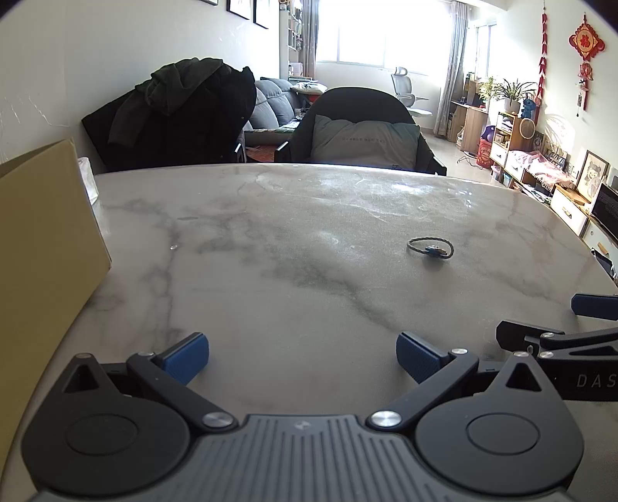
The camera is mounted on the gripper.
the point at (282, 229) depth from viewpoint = 10 inches
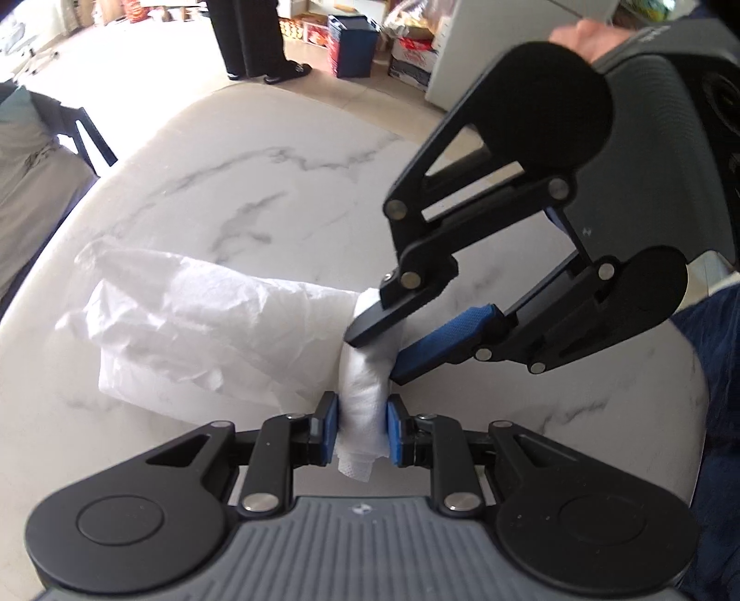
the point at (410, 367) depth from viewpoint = 5 inches
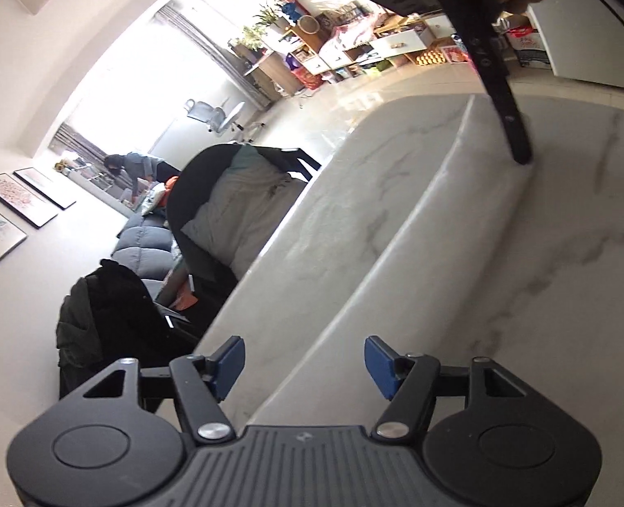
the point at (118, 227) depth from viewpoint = 114 inches
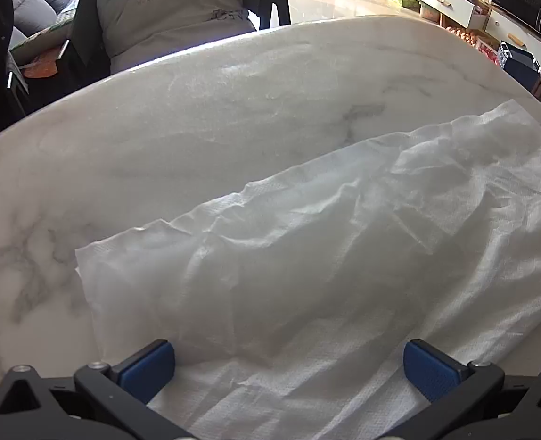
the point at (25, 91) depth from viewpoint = 27 inches
